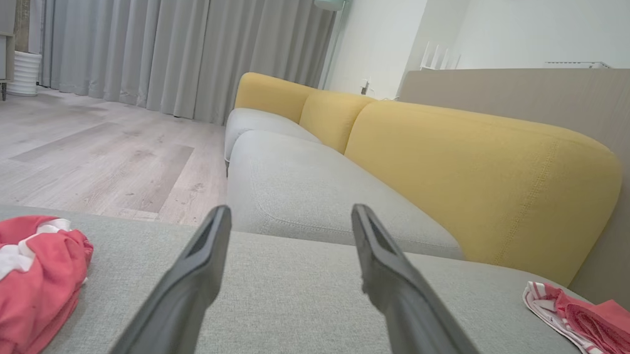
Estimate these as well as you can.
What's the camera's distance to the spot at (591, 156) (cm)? 74.4 cm
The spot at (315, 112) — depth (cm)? 242.3 cm
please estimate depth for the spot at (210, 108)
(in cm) 349.4 cm
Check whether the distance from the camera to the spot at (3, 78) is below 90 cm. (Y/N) N
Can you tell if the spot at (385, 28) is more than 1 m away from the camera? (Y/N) Y
